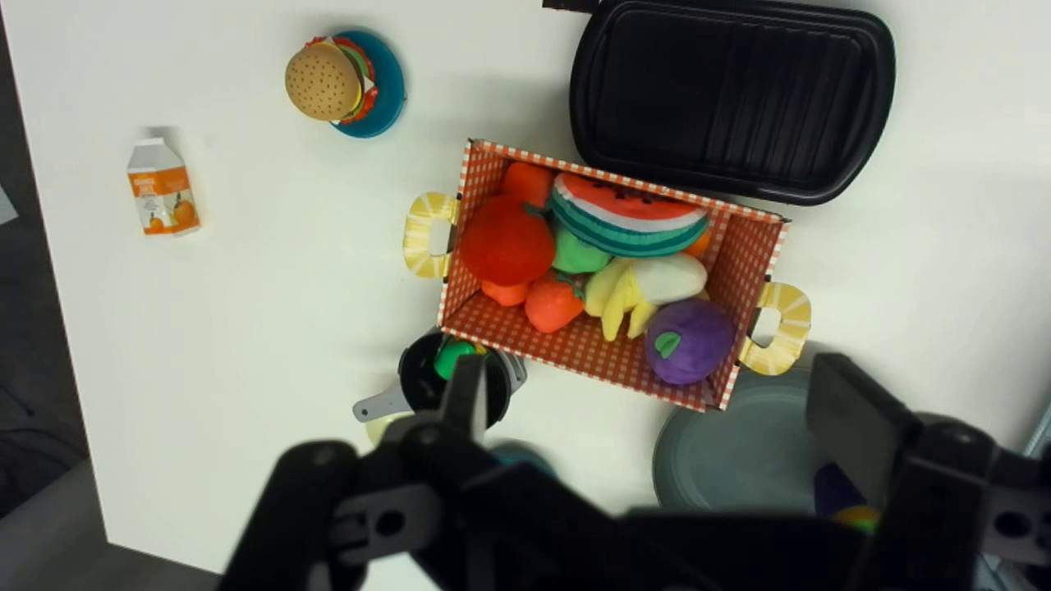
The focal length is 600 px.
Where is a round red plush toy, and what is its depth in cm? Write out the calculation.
Pixel: (508, 240)
Edge pixels: (471, 218), (542, 276)
Size in pixels = √((542 − 471)² + (276 − 218)²) = 92 px
Actual size ≈ 7.9 cm
Distance = focal length × actual size / size in pixels = 600 × 7.9 / 92 = 51.5 cm
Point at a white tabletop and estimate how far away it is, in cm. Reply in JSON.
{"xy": [271, 354], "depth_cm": 74.7}
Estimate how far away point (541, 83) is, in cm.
56.5
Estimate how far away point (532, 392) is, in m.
0.690
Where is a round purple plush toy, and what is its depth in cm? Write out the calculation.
Pixel: (689, 341)
Edge pixels: (644, 351), (735, 332)
Size in pixels = √((735 − 644)² + (351 − 332)²) = 93 px
Actual size ≈ 7.7 cm
Distance = focal length × actual size / size in pixels = 600 × 7.7 / 93 = 49.7 cm
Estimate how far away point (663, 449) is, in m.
0.660
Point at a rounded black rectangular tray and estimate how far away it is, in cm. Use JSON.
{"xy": [657, 91], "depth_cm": 54.2}
